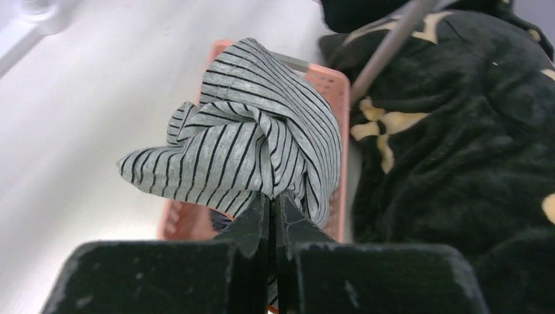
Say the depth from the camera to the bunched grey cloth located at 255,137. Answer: Around 12.9 cm.
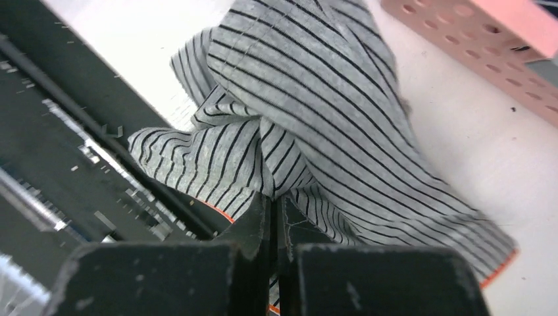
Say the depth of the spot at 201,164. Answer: Around 13.0 cm.
